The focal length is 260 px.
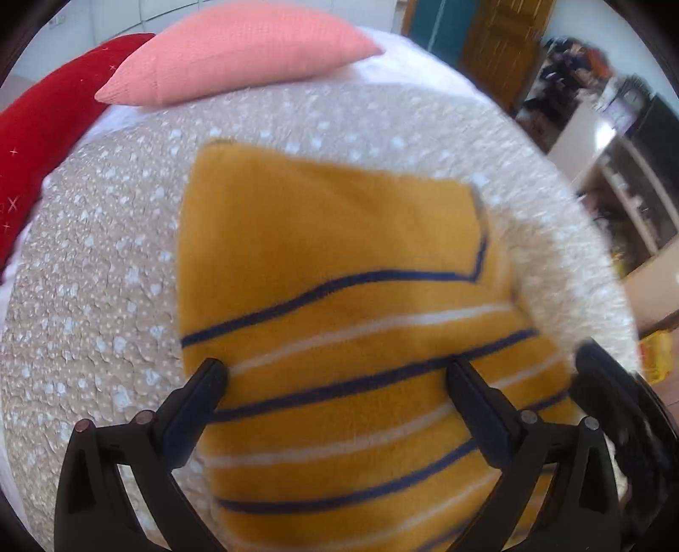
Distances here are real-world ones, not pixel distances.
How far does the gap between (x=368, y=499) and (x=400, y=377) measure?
0.051 m

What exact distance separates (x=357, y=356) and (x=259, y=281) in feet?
0.170

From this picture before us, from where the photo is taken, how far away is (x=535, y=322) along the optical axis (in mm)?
167

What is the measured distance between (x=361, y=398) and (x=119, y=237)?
228mm

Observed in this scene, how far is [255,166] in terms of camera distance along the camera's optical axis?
13.7cm

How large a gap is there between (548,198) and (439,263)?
10.36 inches

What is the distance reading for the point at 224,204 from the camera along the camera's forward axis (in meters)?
0.123

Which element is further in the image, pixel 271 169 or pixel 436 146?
pixel 436 146

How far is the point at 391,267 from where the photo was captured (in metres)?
0.118

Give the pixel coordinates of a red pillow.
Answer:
(46, 127)

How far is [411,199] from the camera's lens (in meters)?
0.149

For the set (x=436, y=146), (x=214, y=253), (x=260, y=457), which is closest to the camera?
(x=260, y=457)

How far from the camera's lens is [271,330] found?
0.101 m

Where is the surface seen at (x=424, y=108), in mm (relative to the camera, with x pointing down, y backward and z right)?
(-243, -286, 121)

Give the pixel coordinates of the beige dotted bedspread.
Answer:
(93, 298)

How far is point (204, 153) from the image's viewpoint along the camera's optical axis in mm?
143

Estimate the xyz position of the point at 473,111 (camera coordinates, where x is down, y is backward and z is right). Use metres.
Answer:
(-0.283, -0.312, 0.223)

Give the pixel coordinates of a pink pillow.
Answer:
(238, 55)

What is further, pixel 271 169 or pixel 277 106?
pixel 277 106

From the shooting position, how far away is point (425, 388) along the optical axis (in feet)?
0.305
